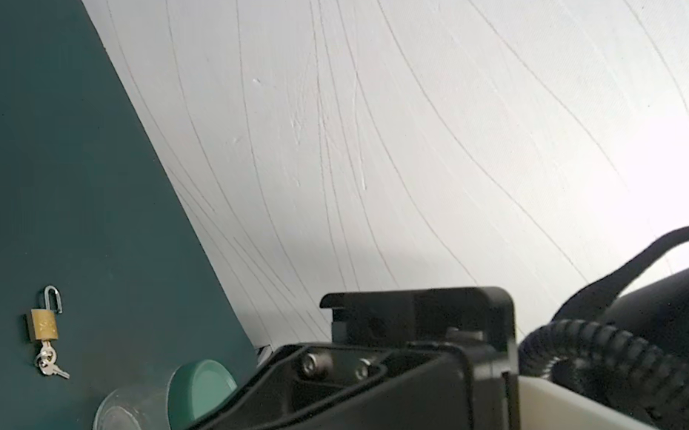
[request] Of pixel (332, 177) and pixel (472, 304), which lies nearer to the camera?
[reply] pixel (472, 304)
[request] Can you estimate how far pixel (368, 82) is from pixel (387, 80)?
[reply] around 0.9 inches
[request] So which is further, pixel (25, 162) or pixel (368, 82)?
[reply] pixel (368, 82)
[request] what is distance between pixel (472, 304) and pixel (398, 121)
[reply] around 21.3 inches
